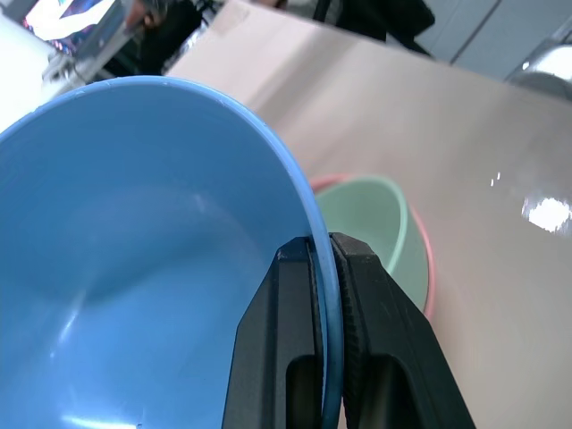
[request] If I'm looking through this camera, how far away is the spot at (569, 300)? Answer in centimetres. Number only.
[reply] 18.1
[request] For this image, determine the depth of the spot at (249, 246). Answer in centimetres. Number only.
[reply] 12.3
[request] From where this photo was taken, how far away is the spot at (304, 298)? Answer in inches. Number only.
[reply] 2.6
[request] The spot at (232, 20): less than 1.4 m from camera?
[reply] yes
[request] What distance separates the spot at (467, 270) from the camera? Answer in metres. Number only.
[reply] 0.213
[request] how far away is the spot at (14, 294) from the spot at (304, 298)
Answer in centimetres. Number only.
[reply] 12.9
